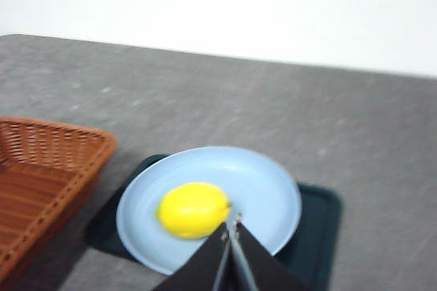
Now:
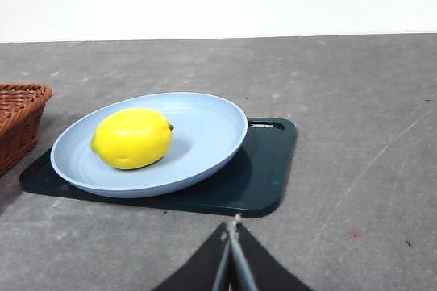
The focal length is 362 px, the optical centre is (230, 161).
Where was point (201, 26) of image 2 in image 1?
[249, 46]
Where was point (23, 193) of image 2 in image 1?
[88, 248]
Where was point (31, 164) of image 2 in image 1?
[95, 215]
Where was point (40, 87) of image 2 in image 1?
[105, 138]
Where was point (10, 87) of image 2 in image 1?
[75, 131]
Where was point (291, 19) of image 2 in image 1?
[340, 51]
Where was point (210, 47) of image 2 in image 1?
[256, 73]
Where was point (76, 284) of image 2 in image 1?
out of view
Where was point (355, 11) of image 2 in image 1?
[407, 52]
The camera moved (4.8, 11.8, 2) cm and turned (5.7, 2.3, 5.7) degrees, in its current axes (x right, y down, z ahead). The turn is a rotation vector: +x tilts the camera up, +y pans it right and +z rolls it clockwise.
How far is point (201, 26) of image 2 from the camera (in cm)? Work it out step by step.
Same point in image 1: (249, 46)
Lens distortion: small
Without the rotation = (249, 46) rotated by (-5.7, -2.3, -5.7) degrees = (225, 84)
Parallax in y = 84 − 26 = 58 px
Pixels from centre = 84 − 161 = -77 px
Depth = (focal length × move down − pixels from centre × move ahead) / parallax = (362 × 11.8 − (-77) × 2) / 58 = (4271.6 − (-154)) / 58 = 4425.6 / 58 = 76.3 cm
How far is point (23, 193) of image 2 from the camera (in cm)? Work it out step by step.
Same point in image 1: (88, 248)
Lens distortion: small
Without the rotation = (88, 248) rotated by (-5.7, -2.3, -5.7) degrees = (78, 304)
Parallax in y = 304 − 193 = 111 px
Pixels from centre = 304 − 161 = 143 px
Depth = (focal length × move down − pixels from centre × move ahead) / parallax = (362 × 11.8 − 143 × 2) / 111 = (4271.6 − 286) / 111 = 3985.6 / 111 = 35.9 cm
